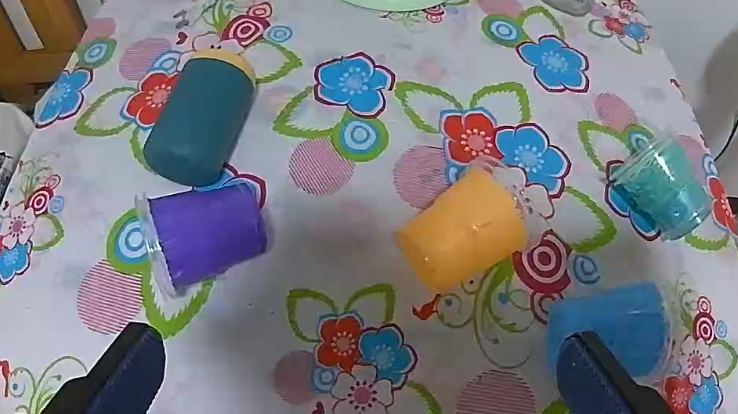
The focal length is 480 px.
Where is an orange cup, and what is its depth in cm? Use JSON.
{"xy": [463, 230], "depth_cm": 30.9}
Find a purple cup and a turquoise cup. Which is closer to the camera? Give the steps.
Purple cup: at (204, 232), depth: about 29.8 cm
Turquoise cup: at (663, 185), depth: about 33.8 cm
Comparison: 29.8 < 33.8
Closer to the camera: purple cup
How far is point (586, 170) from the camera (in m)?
0.405
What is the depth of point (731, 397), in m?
0.288
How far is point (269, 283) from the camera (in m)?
0.342
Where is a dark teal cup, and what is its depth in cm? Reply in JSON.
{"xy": [198, 120], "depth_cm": 35.7}
